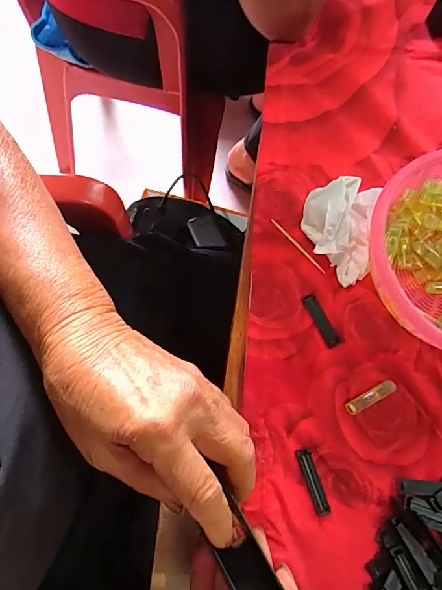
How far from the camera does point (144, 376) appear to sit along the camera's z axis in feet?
0.666

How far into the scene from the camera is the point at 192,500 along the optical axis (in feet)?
0.624

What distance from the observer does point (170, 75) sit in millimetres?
558

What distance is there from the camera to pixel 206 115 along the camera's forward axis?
2.096 feet

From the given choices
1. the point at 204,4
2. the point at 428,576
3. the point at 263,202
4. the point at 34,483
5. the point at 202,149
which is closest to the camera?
the point at 34,483

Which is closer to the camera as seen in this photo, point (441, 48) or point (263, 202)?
point (263, 202)

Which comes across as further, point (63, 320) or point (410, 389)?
point (410, 389)

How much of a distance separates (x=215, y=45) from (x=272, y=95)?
221mm

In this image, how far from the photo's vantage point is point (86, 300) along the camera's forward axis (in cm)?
22.5

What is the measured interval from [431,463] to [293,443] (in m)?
0.102

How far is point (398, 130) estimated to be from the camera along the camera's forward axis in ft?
1.254

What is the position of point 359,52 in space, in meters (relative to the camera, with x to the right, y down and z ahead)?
(0.136, -0.241, 0.412)

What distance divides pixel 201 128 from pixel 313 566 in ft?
2.005

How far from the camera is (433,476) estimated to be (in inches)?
11.61

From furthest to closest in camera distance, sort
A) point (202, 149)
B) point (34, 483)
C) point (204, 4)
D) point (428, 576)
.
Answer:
point (202, 149)
point (204, 4)
point (428, 576)
point (34, 483)

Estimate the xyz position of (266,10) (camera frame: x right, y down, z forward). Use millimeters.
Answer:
(40, -260, 373)

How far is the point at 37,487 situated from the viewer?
0.689 feet

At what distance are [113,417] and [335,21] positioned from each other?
441 millimetres

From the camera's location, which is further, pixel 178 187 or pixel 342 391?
pixel 178 187

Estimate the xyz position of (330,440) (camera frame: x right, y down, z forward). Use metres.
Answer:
(0.082, 0.110, 0.298)

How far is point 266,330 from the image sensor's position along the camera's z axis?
1.044ft

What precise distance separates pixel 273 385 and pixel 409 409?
10.7 centimetres

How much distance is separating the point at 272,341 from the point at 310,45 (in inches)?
12.02
